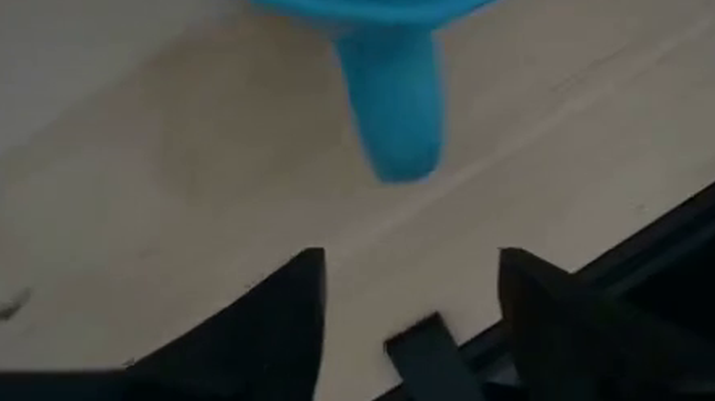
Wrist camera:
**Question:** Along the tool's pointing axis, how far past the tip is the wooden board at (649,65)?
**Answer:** Approximately 11.0cm

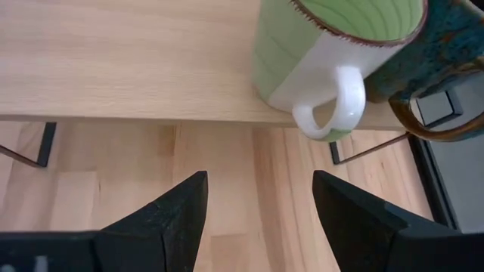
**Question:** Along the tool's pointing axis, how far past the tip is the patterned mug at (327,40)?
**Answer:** Approximately 3.3cm

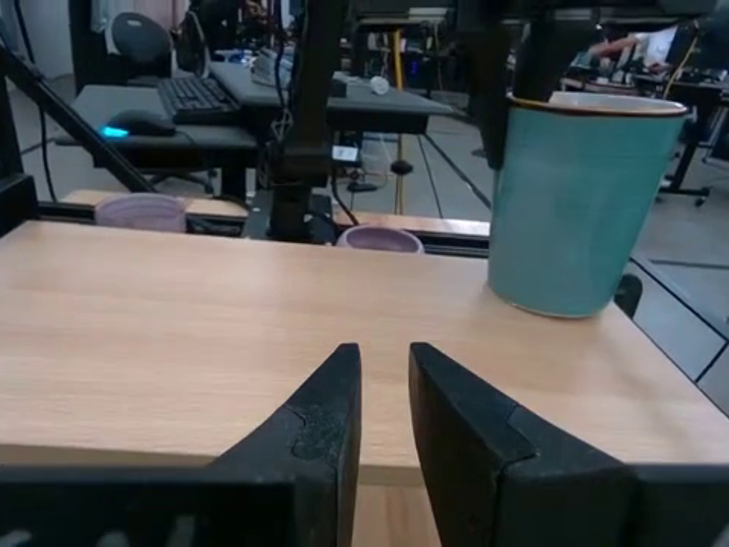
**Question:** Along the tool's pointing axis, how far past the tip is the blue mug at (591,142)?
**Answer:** Approximately 16.3cm

